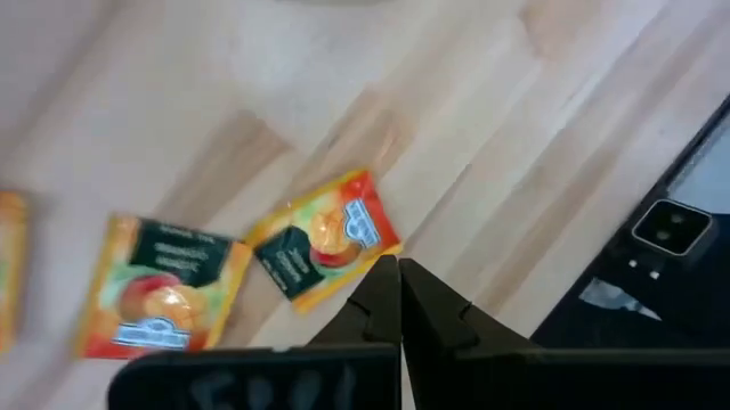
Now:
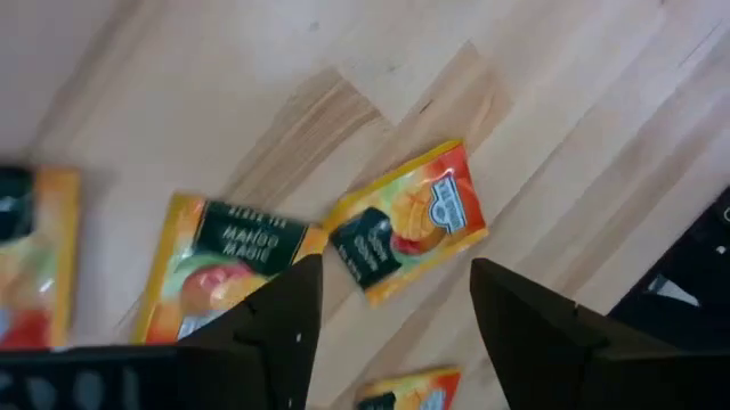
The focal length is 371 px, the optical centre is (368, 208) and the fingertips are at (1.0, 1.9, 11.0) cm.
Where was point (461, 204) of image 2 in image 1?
[372, 222]
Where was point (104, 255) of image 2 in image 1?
[49, 267]
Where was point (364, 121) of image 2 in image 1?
[279, 153]
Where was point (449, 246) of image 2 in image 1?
[367, 260]
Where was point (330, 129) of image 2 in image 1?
[248, 159]
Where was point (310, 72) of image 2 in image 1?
[229, 113]
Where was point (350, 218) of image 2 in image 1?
[271, 234]
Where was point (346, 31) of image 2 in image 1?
[258, 81]
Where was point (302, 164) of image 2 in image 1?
[225, 189]
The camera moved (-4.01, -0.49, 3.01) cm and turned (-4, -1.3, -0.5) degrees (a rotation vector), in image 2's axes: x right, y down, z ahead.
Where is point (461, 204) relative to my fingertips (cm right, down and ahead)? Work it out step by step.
Match in image 1: (372, 222)
Lens distortion: small
Without the rotation = (372, 222) rotated by (4, 1.3, 0.5) degrees = (380, 196)
Shift in x = 380 - 461 = -81 px
Pixels from centre = 380 - 368 = 12 px
Depth = (focal length * move right - pixels from centre * move ahead) / shift = (371 * (-4.01) - 12 * 3.01) / (-81) = (-1487.71 - 36.12) / (-81) = -1523.83 / (-81) = 18.8 cm
Right of the camera = (x - centre x) * depth / focal length = (461 - 368) * 18.8 / 371 = 4.7 cm
Down from the camera = (y - centre y) * depth / focal length = (204 - 208) * 18.8 / 371 = -0.2 cm
Offset = (right, down, depth) - fingertips = (4.7, -0.2, 18.8) - (1.0, 1.9, 11.0) = (3.7, -2.1, 7.8) cm
Between the fingers? no
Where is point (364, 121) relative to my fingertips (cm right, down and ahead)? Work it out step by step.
Match in image 1: (279, 153)
Lens distortion: small
Without the rotation = (279, 153) rotated by (4, 1.3, 0.5) degrees = (287, 126)
Shift in x = 287 - 364 = -77 px
Pixels from centre = 287 - 368 = -81 px
Depth = (focal length * move right - pixels from centre * move ahead) / shift = (371 * (-4.01) - (-81) * 3.01) / (-77) = (-1487.71 - (-243.81)) / (-77) = -1243.9 / (-77) = 16.2 cm
Right of the camera = (x - centre x) * depth / focal length = (364 - 368) * 16.2 / 371 = -0.2 cm
Down from the camera = (y - centre y) * depth / focal length = (121 - 208) * 16.2 / 371 = -3.8 cm
Offset = (right, down, depth) - fingertips = (-0.2, -3.8, 16.2) - (1.0, 1.9, 11.0) = (-1.2, -5.7, 5.2) cm
Between the fingers? no
